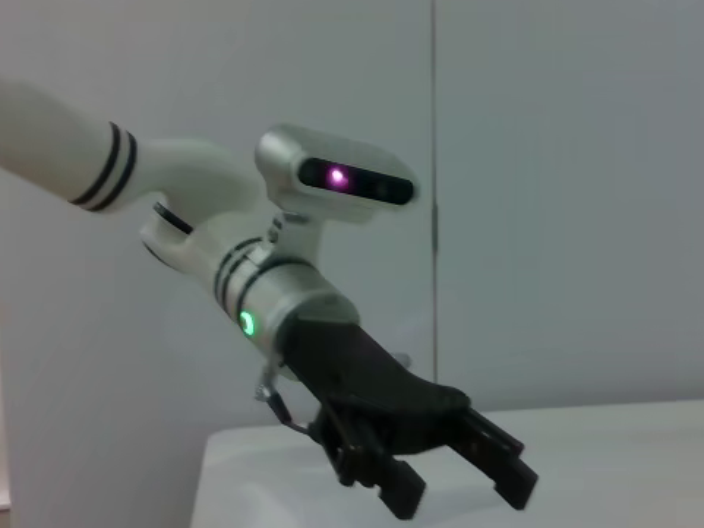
how far away is the white partition @ (90, 369) from pixel (275, 486)
(Unit: cm) Reply in plain English.
=> A straight line from pixel (275, 486) to the white partition @ (90, 369) would be 22.8 centimetres long.
how far away is pixel (574, 430) from pixel (97, 398)
(Unit: cm) Reply in plain English.
=> A straight line from pixel (97, 398) to pixel (574, 430) would be 42.3 centimetres long.
how far away is pixel (277, 262) from pixel (9, 420)
(Unit: cm) Reply in plain English.
=> A straight line from pixel (9, 420) to pixel (277, 262) would be 35.8 centimetres long.
how far away is pixel (274, 290) from pixel (291, 291)
(Unit: cm) Reply in plain English.
=> A straight line from pixel (291, 291) to pixel (274, 290) would be 1.1 centimetres long.
